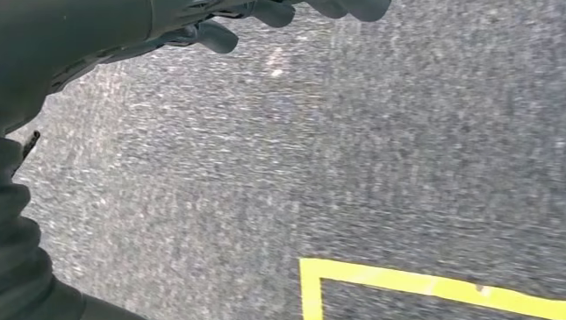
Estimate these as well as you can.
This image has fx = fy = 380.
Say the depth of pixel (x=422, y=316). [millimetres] The depth is 368 mm.
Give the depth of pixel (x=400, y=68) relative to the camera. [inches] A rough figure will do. Roughly 17 in.
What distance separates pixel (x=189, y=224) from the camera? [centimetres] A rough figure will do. It's roughly 47 cm from the lens.
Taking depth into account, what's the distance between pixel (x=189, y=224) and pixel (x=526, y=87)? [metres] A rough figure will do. About 0.40 m.
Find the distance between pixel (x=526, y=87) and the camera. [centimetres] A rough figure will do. I'd say 39 cm.
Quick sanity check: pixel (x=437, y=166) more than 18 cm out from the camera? yes
